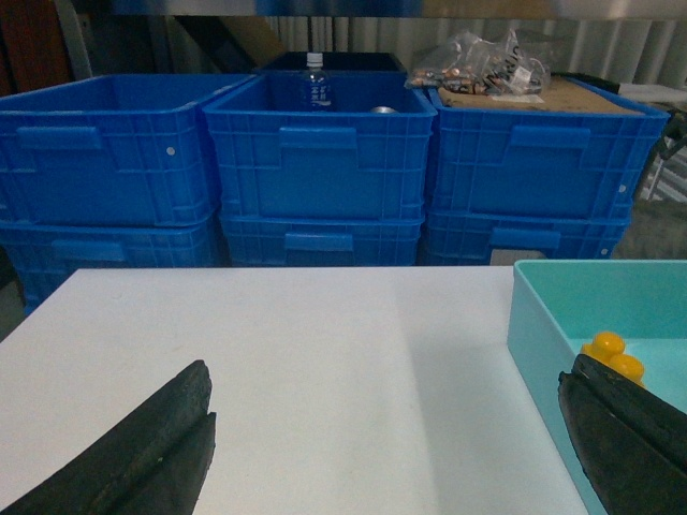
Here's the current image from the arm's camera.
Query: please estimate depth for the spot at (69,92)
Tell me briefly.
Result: Depth: 73.7 centimetres.
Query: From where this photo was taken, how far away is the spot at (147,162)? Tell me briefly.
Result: It's 56.0 centimetres away.
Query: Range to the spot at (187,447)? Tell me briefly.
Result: Close to 8.5 centimetres.
